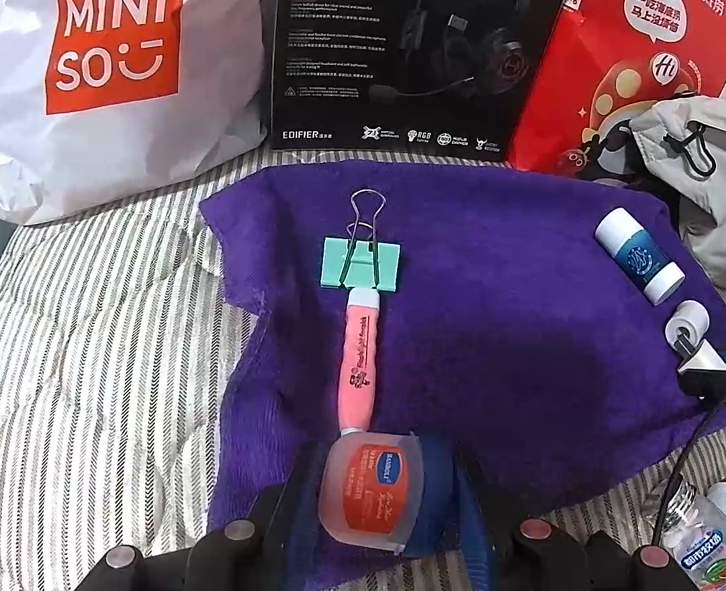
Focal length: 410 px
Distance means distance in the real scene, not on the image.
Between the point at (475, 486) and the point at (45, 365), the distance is 23 cm.
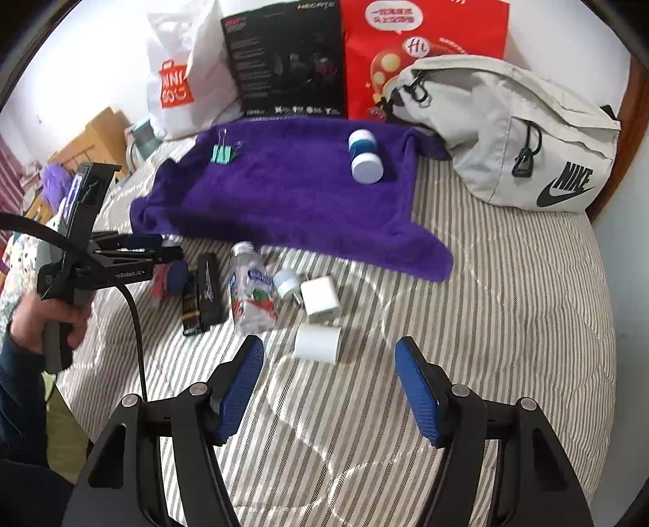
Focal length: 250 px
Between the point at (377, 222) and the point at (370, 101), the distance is 22 cm.
